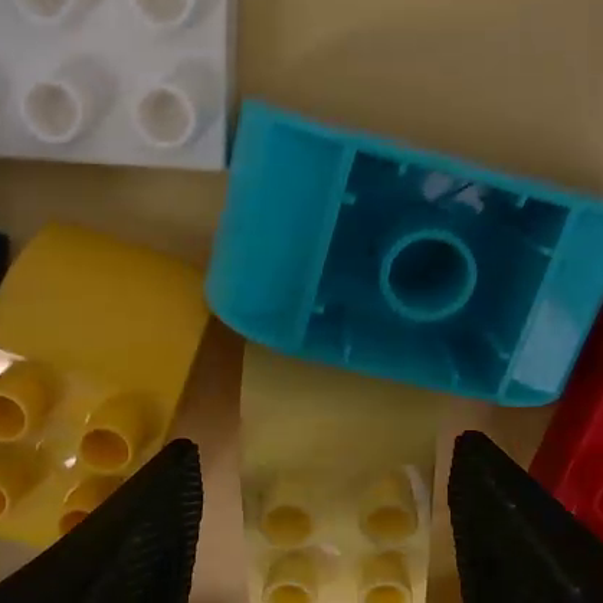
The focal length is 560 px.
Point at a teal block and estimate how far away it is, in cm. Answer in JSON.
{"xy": [428, 274], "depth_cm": 8.4}
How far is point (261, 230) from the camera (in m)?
0.08
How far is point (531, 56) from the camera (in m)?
0.09
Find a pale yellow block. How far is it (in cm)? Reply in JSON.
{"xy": [340, 422], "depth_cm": 8.3}
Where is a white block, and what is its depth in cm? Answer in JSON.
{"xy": [98, 56], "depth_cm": 8.2}
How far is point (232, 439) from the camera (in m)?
0.11
